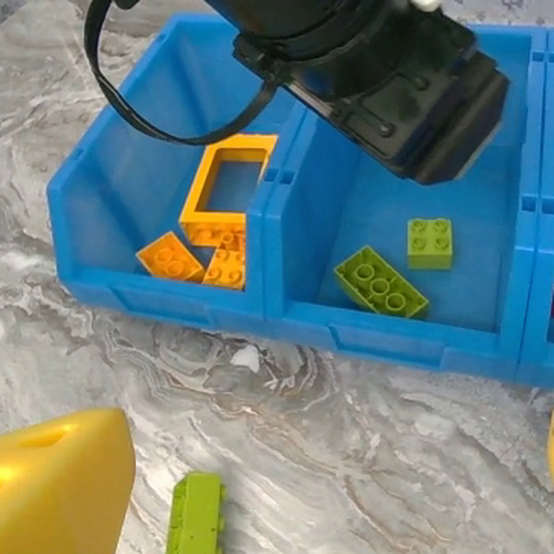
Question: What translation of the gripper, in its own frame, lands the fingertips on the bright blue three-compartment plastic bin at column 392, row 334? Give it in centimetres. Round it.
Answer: Right: 3 centimeters, down: 15 centimeters, forward: 21 centimeters

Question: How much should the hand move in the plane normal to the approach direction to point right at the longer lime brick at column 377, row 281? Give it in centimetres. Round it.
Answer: Right: 3 centimeters, down: 15 centimeters

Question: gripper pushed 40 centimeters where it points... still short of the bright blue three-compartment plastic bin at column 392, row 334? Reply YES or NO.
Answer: NO

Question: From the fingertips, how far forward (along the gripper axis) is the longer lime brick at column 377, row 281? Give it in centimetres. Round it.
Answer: 28 centimeters

